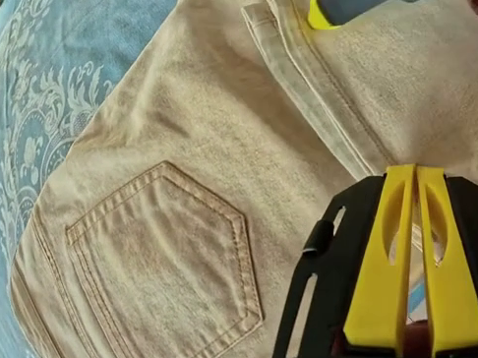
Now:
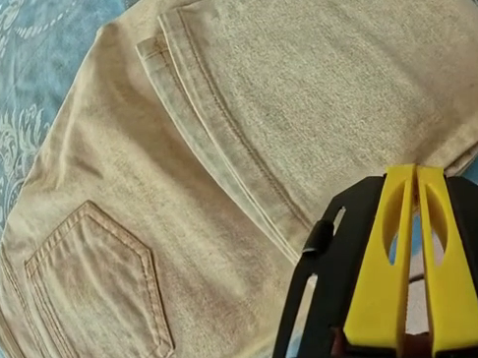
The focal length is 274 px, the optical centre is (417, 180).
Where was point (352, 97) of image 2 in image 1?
[457, 84]
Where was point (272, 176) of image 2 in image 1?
[387, 152]
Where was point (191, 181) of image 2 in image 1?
[302, 150]
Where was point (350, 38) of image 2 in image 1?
[452, 31]
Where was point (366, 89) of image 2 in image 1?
[469, 77]
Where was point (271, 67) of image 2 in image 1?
[383, 49]
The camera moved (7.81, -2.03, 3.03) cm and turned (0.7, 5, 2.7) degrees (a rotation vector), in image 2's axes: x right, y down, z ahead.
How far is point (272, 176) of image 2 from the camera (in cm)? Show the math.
Same point in image 1: (387, 152)
Lens distortion: too large to triangulate
Depth by eye ≈ 22.8 cm
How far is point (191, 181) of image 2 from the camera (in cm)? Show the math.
Same point in image 1: (302, 150)
Lens distortion: too large to triangulate
Depth by eye ≈ 20.0 cm
